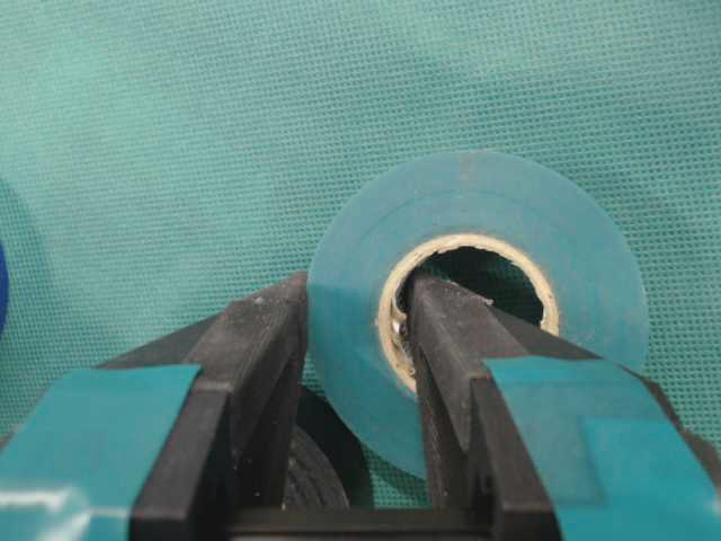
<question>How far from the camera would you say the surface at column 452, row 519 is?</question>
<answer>About 7.2 cm.</answer>
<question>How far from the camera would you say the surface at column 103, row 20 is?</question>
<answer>About 17.5 cm.</answer>
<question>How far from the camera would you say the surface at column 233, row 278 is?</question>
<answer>About 17.5 cm.</answer>
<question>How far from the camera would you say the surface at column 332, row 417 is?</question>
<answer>About 16.3 cm.</answer>
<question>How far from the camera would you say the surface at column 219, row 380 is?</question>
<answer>About 8.6 cm.</answer>
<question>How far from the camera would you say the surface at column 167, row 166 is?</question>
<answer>About 17.5 cm.</answer>
